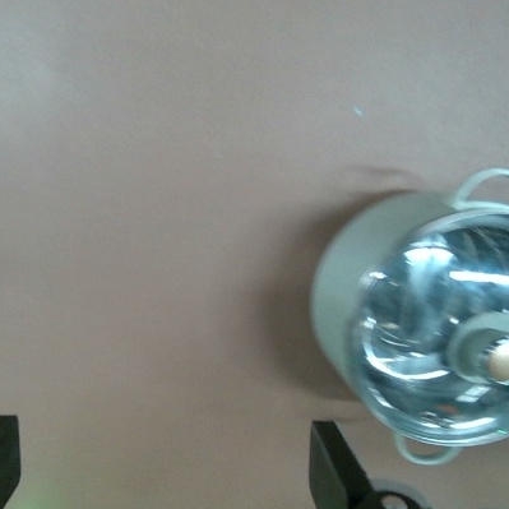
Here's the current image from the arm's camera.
Q1. Identify whether the lid is left or right of the gripper in the image.
A1. Right.

Q2. Distance from the jaw tips to the lid along the approach axis?
A2. 26.3 cm.

